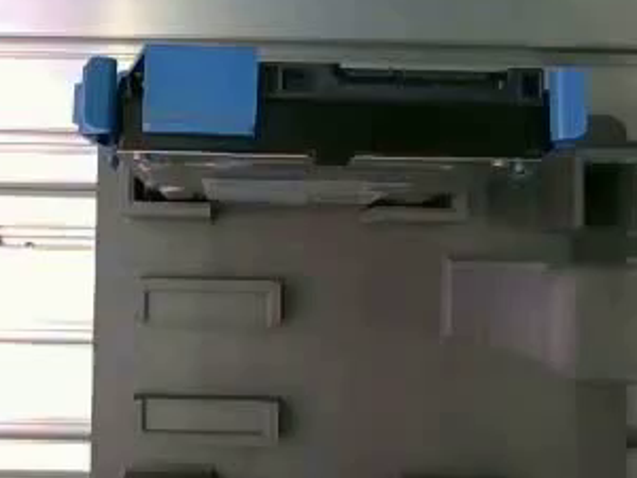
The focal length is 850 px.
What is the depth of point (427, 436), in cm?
34.1
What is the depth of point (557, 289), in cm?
21.0
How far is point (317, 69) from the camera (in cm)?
19.8
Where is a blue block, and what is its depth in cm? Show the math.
Location: (200, 90)
Edges: (145, 90), (257, 90)
Apparent span = 257 - 145 = 112 px
Actual span ≈ 2.6 cm
Distance = focal length · actual span / apparent span = 850 · 2.6 / 112 = 19.7 cm
